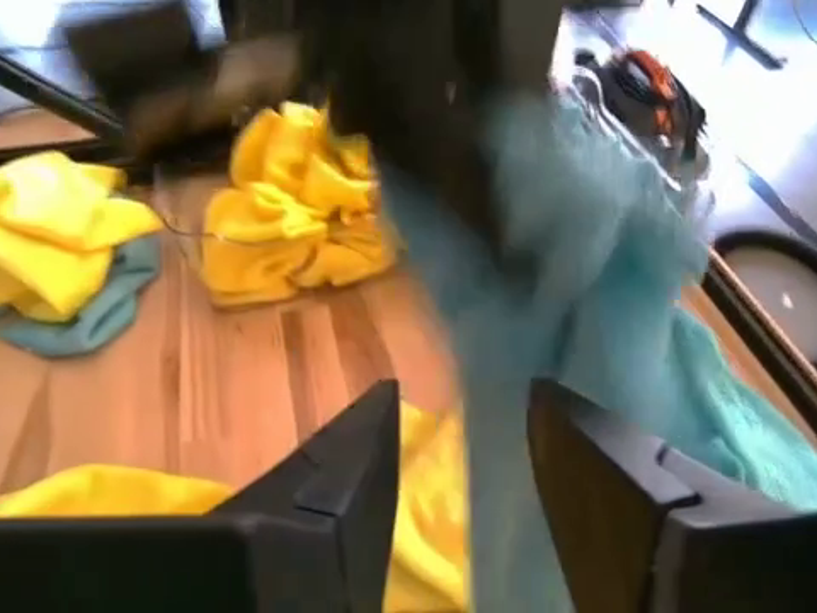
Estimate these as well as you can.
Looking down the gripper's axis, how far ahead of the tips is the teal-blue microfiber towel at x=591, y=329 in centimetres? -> 3.3 centimeters
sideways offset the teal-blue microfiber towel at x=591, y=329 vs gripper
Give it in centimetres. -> right 3.3 centimeters
